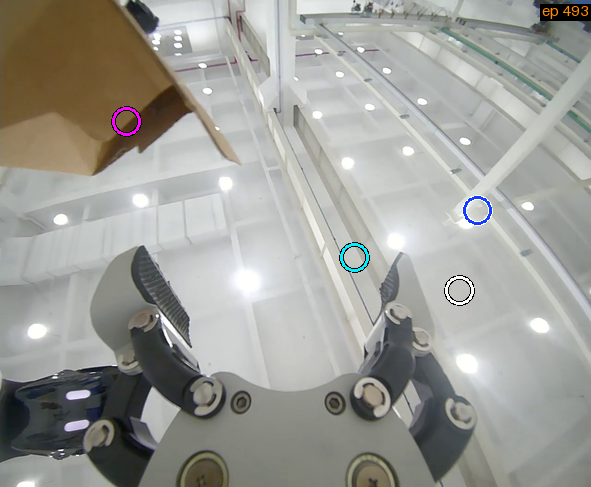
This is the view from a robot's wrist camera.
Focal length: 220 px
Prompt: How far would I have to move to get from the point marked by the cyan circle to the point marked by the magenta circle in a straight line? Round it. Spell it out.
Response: four hundred fourteen centimetres

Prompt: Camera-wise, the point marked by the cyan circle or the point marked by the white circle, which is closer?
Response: the point marked by the white circle

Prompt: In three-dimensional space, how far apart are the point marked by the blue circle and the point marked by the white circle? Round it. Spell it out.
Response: one hundred sixteen centimetres

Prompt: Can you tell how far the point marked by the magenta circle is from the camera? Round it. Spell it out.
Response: thirteen centimetres

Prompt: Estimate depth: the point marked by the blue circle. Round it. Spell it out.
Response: two hundred ninety-seven centimetres

